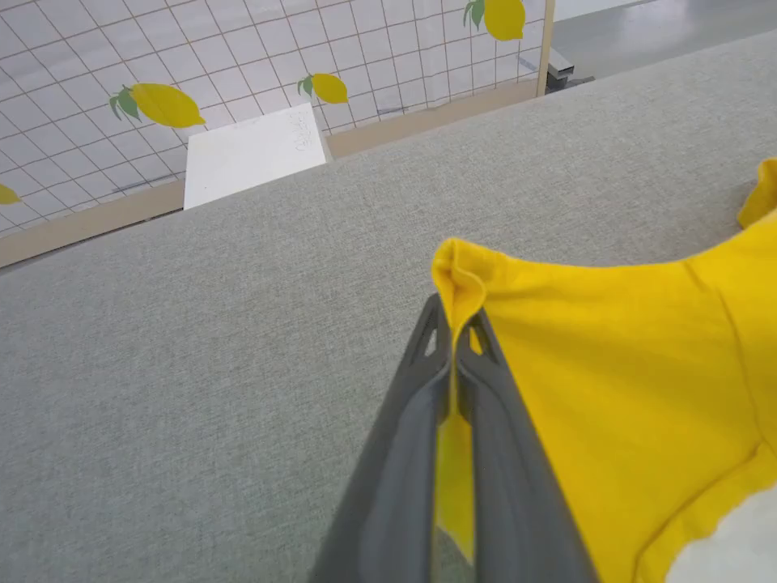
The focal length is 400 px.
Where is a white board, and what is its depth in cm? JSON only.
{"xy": [269, 146], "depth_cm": 62.7}
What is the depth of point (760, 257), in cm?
16.1
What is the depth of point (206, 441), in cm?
15.5
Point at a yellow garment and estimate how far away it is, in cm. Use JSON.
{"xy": [745, 363], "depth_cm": 15.0}
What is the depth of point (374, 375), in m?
0.163
